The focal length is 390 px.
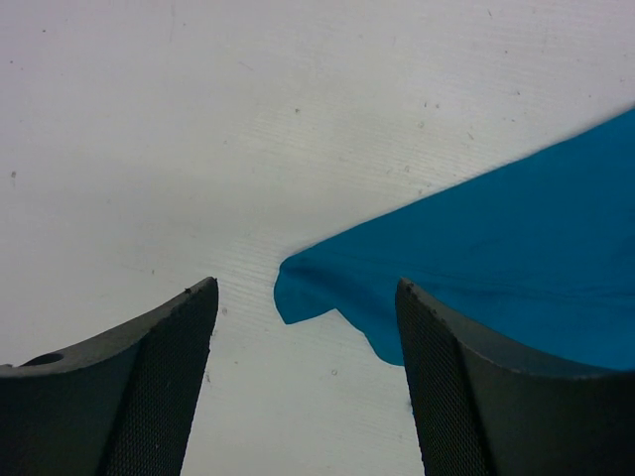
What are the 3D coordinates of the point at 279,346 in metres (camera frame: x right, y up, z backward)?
(-0.033, -0.078, -0.286)

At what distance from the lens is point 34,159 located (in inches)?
11.34

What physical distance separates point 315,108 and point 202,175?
3.65 inches

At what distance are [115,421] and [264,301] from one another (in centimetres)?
20.7

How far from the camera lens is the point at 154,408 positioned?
0.094 m

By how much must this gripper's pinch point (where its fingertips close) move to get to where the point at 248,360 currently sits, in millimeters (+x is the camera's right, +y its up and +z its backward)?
(-48, -65, -141)

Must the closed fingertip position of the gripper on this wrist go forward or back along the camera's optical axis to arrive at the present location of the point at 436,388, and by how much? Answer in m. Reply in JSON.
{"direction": "back", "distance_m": 0.047}

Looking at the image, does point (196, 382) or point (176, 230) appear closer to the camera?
point (196, 382)

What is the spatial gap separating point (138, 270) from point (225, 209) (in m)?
0.083

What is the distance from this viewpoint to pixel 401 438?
28.5cm

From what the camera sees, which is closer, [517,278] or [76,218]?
[517,278]

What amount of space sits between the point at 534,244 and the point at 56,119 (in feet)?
1.159

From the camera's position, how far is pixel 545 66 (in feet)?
0.821

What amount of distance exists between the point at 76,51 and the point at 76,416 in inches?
11.93

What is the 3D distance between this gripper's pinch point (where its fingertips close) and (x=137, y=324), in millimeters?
64

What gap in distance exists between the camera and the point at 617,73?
0.810 feet

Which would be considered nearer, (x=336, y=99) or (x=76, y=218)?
(x=336, y=99)

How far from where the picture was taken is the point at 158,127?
0.277 metres

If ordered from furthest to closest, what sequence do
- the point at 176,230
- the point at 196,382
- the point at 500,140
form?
1. the point at 176,230
2. the point at 500,140
3. the point at 196,382

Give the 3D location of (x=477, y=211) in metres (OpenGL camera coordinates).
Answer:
(0.104, 0.020, -0.261)

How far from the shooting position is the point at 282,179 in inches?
10.75

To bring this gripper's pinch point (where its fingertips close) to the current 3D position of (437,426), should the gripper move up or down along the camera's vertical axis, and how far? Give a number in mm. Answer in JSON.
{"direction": "down", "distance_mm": 24}

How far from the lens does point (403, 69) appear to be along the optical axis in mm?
258

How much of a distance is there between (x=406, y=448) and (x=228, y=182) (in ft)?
0.771

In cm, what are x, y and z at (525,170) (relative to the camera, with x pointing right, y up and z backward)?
(13.4, 4.7, -25.5)

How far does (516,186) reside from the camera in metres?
0.256

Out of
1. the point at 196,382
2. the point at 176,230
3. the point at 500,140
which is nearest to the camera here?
the point at 196,382
